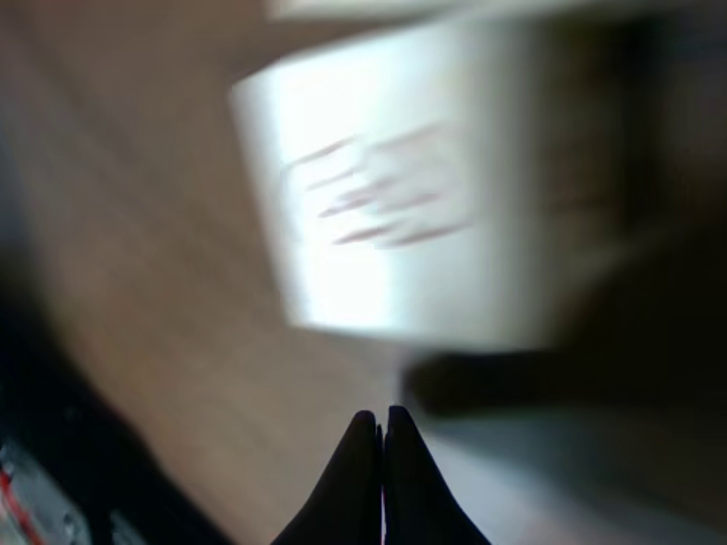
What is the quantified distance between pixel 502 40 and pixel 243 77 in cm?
5.2

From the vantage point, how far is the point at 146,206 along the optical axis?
133 millimetres

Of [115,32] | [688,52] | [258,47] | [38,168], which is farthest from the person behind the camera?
[38,168]

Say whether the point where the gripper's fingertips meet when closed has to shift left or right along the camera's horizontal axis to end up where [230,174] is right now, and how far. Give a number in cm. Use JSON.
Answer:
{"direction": "left", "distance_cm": 3.0}

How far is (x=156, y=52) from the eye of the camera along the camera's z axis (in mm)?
107

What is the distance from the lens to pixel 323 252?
3.89 inches

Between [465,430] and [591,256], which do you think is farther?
[465,430]

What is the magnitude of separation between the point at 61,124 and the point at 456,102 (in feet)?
0.42

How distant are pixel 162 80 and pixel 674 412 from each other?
11.7 cm

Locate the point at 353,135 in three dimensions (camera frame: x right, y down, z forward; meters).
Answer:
(-0.002, -0.024, 0.085)

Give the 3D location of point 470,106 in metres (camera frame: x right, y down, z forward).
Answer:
(0.015, -0.024, 0.071)

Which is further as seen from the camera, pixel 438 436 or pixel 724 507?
pixel 438 436

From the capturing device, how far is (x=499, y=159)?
0.07 metres

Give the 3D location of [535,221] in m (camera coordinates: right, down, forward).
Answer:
(0.025, -0.007, 0.071)

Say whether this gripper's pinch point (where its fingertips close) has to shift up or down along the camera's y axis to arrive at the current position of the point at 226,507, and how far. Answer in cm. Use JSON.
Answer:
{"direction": "down", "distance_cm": 4.8}

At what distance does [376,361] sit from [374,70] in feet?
0.18

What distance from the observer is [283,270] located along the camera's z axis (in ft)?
0.35

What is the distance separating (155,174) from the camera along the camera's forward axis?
125 mm

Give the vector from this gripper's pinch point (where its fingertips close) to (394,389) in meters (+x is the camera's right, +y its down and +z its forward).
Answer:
(0.005, -0.010, 0.006)

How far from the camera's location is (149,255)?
0.464 ft

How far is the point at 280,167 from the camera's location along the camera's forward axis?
9.8 cm

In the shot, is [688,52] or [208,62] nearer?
[688,52]

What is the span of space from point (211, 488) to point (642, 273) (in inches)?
6.37

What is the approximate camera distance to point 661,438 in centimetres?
7.1

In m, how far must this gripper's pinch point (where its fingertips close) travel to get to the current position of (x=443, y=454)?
0.01

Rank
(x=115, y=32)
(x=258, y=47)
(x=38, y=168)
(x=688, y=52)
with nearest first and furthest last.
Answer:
(x=688, y=52) → (x=258, y=47) → (x=115, y=32) → (x=38, y=168)
